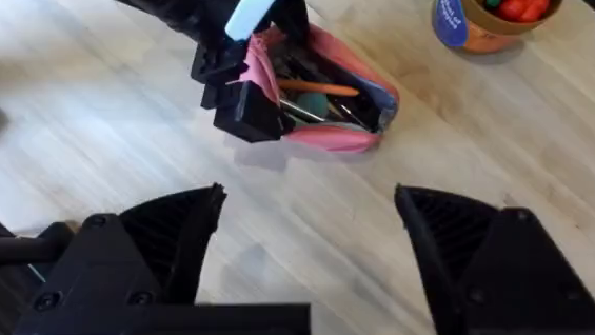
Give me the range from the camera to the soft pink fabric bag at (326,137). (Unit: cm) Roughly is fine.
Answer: Looks like 43 centimetres.
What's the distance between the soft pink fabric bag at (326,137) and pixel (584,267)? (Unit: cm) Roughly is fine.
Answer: About 38 centimetres apart.
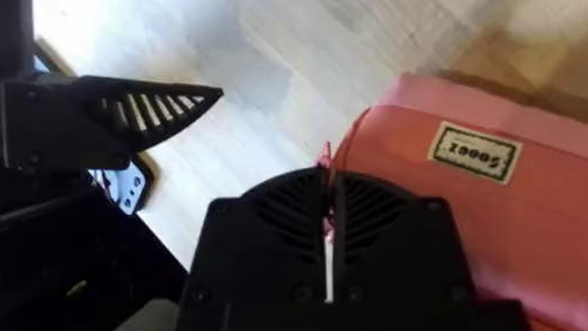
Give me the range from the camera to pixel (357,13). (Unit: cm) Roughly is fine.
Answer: Looks like 25 centimetres.
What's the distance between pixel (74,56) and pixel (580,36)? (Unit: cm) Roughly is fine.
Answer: About 42 centimetres apart.
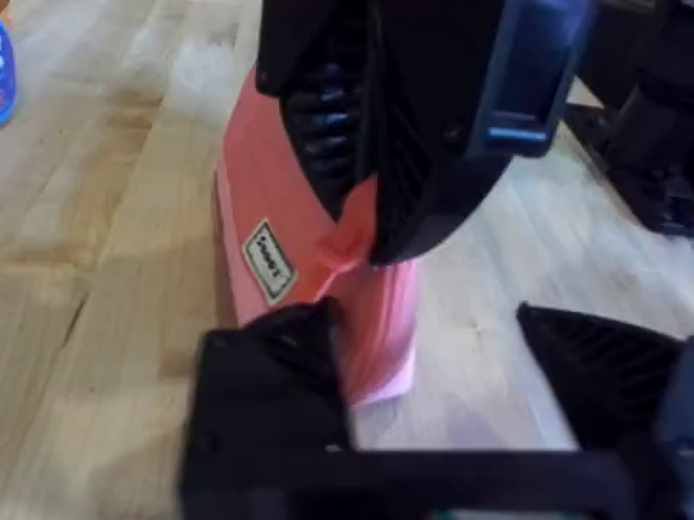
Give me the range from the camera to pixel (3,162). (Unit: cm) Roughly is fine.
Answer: Looks like 32 centimetres.
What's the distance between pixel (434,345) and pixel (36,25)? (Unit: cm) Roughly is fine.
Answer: About 46 centimetres apart.
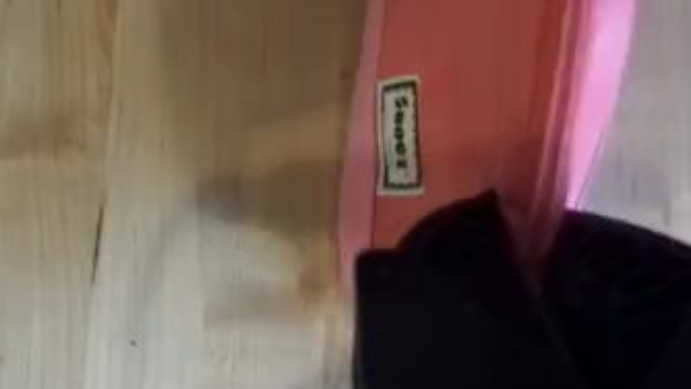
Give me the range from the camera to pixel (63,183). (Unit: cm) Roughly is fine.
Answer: Looks like 29 centimetres.
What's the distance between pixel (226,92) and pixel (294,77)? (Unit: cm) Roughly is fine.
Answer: About 3 centimetres apart.
